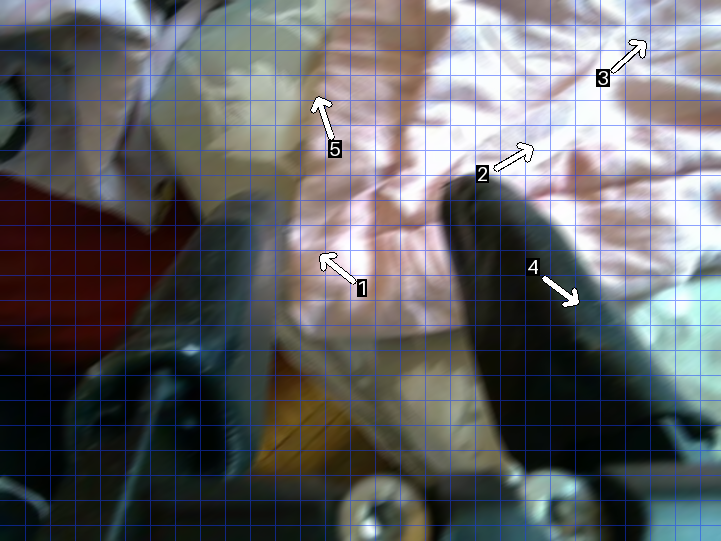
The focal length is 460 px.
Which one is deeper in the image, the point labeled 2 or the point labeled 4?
the point labeled 2
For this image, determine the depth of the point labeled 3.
about 198 mm
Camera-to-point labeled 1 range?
about 202 mm
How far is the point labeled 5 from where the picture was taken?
about 228 mm
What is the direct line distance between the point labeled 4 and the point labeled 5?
about 196 mm
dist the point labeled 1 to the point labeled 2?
about 103 mm
